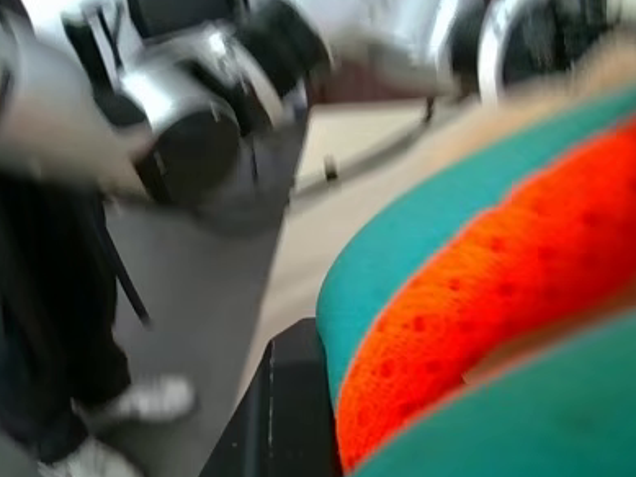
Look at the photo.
[INFO] distance camera to pixel (4, 18): 11 in.
[INFO] est. distance pixel (288, 25) to pixel (146, 178): 5 in.
[INFO] closer: pixel (4, 322) or pixel (288, 25): Pixel (288, 25).
[INFO] pixel (146, 178) vs pixel (404, 432) nearer camera: Pixel (404, 432).
[INFO] viewer distance to pixel (167, 72): 14 in.
